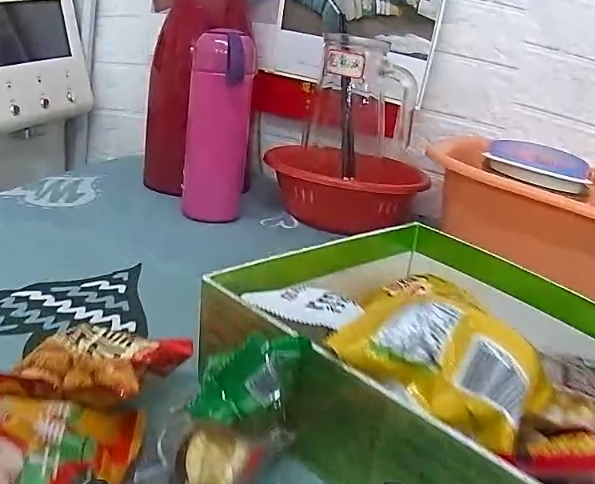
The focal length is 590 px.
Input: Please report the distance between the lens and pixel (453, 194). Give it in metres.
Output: 0.489 m
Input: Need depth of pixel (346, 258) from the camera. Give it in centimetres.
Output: 40.3 cm
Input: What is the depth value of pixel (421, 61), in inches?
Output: 25.9 in
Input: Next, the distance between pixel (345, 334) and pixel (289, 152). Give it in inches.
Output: 17.6 in
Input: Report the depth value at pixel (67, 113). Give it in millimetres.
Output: 811 mm
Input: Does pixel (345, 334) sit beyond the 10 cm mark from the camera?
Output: yep
